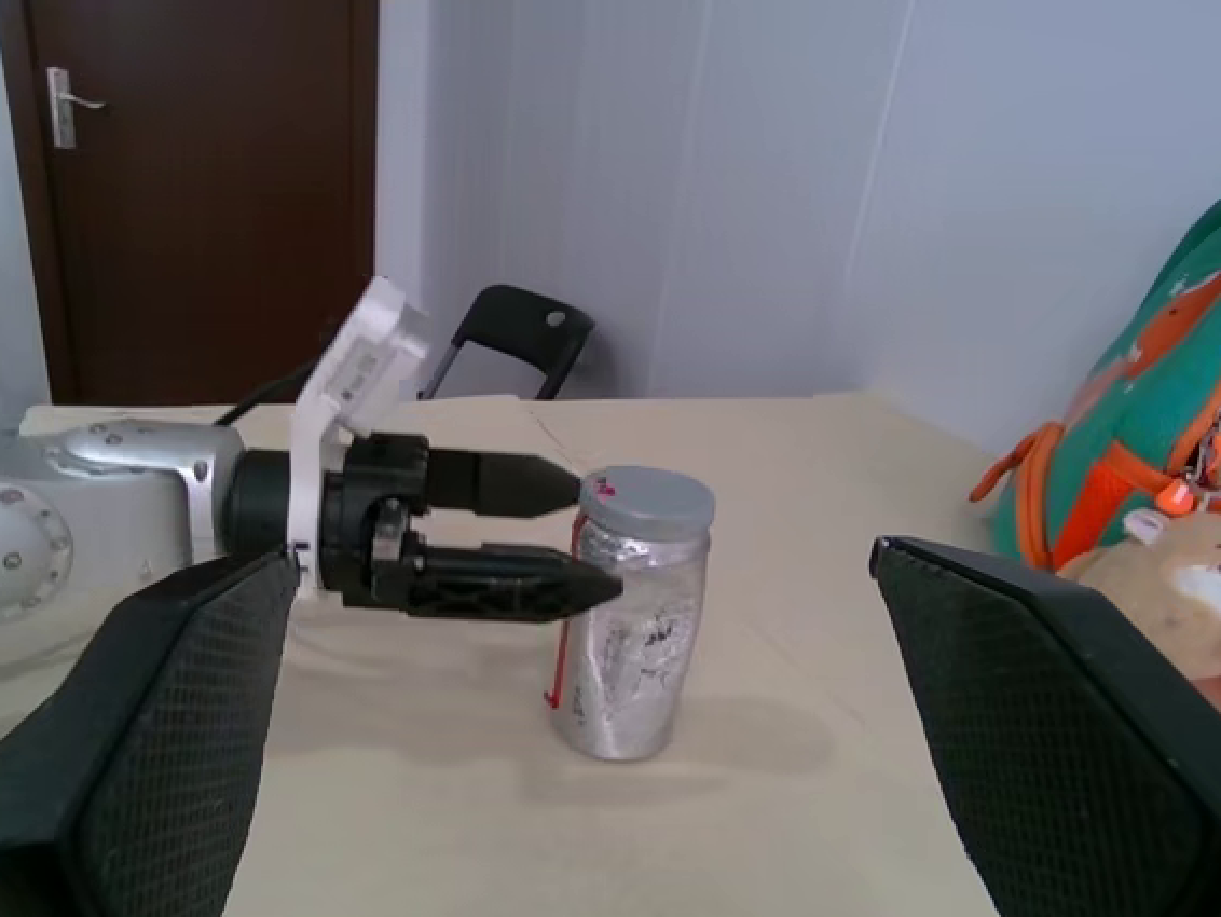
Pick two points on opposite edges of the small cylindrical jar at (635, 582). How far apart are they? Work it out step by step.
Physical span ~ 11.2 cm
Endpoints: (609, 757), (653, 469)
Span in pixels = sqrt((653 - 609)**2 + (757 - 469)**2) = 291 px
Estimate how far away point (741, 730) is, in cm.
35.2
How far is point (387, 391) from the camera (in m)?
0.268
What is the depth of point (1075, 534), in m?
0.426
